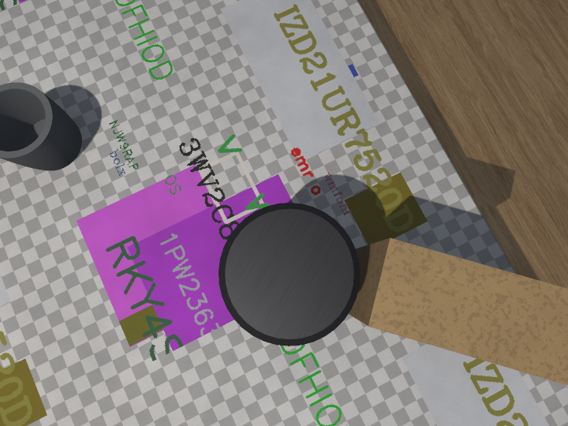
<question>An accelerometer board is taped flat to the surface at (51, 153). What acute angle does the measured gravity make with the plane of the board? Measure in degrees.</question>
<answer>approx. 3°</answer>
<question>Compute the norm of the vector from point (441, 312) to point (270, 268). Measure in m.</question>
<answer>approx. 0.086 m</answer>
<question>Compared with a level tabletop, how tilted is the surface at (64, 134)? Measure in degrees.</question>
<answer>approx. 87°</answer>
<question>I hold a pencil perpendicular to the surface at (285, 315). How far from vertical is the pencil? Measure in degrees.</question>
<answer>approx. 0°</answer>
